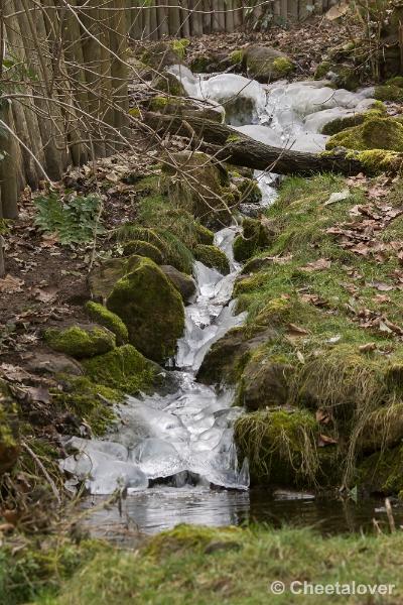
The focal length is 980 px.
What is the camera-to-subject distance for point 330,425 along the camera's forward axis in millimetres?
7035

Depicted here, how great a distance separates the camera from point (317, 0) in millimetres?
23531

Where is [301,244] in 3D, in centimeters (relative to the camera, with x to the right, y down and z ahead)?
(105, -60, 1025)

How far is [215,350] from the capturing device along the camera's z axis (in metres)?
8.60

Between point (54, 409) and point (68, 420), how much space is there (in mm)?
138

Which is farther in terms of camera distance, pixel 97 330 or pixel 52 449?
pixel 97 330

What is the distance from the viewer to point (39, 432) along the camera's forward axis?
277 inches

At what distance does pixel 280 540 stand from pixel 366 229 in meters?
6.69

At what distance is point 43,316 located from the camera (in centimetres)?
863

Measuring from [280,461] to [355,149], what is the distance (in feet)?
23.2

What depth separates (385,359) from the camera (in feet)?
23.8

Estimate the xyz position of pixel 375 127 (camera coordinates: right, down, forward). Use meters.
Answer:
(2.36, -2.37, 13.34)

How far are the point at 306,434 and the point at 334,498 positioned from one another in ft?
1.75

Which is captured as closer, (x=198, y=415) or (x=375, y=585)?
(x=375, y=585)

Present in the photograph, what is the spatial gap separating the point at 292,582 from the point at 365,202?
7812 mm

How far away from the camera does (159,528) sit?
5.64 metres

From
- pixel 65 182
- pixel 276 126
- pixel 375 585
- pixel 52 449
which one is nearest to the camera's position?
pixel 375 585

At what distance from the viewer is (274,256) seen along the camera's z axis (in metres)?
10.3

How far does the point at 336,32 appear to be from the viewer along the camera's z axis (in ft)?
70.1

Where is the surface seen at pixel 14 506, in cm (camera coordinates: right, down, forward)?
(-99, 108, 521)

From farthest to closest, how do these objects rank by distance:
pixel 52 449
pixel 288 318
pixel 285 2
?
pixel 285 2
pixel 288 318
pixel 52 449

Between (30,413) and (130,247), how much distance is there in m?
3.32

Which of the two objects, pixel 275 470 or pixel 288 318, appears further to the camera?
pixel 288 318
